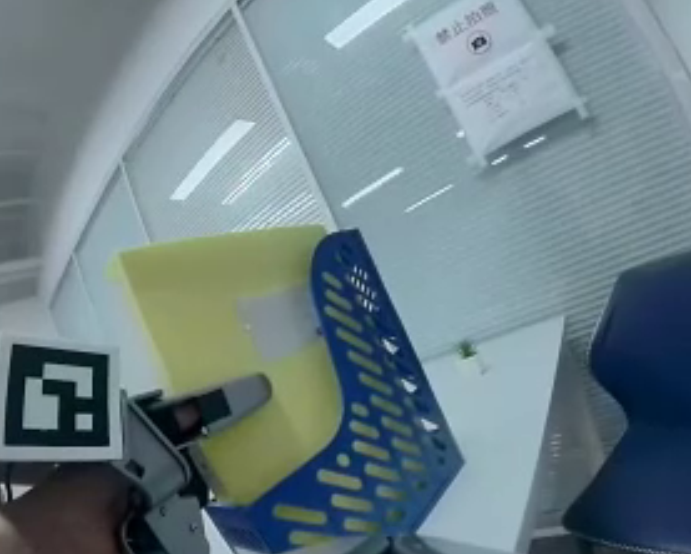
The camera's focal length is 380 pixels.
Question: Please verify whether the lens is less than 50 centimeters from the folder at [220, 320]. Yes or no?
Answer: yes

Question: Determine whether pixel [101, 51] or pixel [263, 288] is closer to the camera.
Answer: pixel [263, 288]

Question: How far is pixel [370, 497] from where the picture was taken?
Answer: 28.5 centimeters

Question: need distance the folder at [220, 320] to pixel [101, 51]
Answer: 265.2 centimeters

Question: Determine the distance from pixel [455, 410] to pixel [263, 288].
Answer: 43.6 centimeters

Question: Of pixel [455, 410] and pixel [243, 183], which has the smaller depth?
Answer: pixel [455, 410]

Question: Which sits further from the lens, pixel [430, 465] or pixel [450, 348]?
Answer: pixel [450, 348]

Question: distance from pixel [450, 348] to pixel [430, 465]?
Answer: 82.6 centimeters

